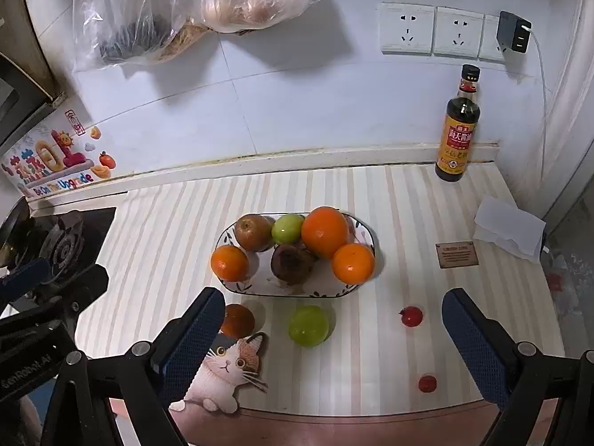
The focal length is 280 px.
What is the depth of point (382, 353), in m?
0.36
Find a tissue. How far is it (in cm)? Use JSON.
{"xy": [507, 226], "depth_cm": 43.9}
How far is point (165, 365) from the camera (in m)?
0.06
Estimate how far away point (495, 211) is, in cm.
45.9
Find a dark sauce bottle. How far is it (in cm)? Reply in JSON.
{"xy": [458, 132], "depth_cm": 44.9}
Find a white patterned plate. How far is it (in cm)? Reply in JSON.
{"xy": [289, 292], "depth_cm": 41.8}
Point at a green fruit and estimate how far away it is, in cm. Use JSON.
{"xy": [309, 325], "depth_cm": 35.0}
